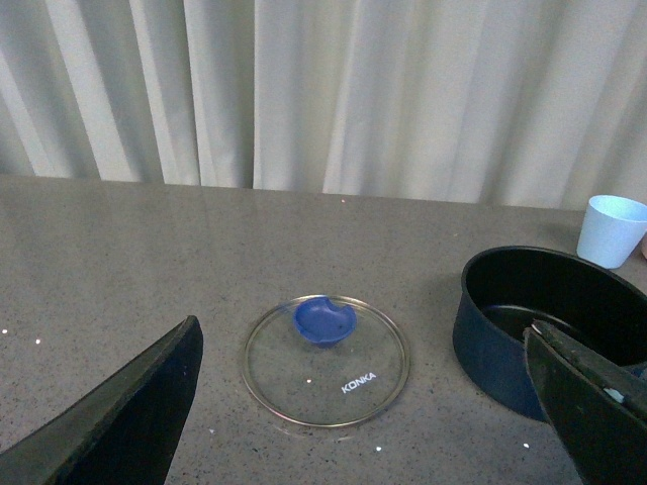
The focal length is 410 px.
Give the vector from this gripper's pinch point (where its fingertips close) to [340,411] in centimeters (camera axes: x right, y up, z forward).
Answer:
(0.7, -12.2, 25.2)

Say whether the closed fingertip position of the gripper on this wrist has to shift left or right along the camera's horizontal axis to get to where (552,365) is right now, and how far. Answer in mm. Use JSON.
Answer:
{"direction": "right", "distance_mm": 42}

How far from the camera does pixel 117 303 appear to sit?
0.473 meters

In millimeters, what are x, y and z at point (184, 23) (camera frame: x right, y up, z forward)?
(-210, 343, 609)

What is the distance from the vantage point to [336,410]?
354 millimetres

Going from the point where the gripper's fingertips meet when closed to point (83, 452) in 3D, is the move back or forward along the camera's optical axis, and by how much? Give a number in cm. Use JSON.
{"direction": "back", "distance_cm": 4.2}

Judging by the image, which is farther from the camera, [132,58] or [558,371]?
[132,58]

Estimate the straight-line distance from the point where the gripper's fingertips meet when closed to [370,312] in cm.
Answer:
37.0

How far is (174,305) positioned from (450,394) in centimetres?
31.6

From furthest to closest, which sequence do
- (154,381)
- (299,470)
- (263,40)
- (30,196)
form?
(30,196) > (263,40) > (299,470) > (154,381)

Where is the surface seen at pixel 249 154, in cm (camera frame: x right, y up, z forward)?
(-13.4, 17.3, 73.6)

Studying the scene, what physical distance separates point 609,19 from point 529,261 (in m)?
0.377

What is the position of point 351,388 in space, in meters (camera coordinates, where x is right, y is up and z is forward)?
(0.027, -0.130, 0.375)

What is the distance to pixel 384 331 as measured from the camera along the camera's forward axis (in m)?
0.440

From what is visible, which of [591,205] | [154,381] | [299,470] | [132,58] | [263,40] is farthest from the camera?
[132,58]

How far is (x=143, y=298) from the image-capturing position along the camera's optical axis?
48.2cm

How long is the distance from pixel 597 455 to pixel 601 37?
671 mm

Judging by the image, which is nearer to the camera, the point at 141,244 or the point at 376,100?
the point at 141,244

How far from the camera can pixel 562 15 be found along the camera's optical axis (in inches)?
22.02

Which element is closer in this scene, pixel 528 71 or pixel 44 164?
pixel 528 71

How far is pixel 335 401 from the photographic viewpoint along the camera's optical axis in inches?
14.28

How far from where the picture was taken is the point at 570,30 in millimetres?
560

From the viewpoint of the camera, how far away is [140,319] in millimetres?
449

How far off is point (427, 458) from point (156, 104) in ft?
2.065

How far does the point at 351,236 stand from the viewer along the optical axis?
61.4cm

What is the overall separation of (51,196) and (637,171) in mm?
1023

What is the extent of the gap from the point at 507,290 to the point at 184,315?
371 mm
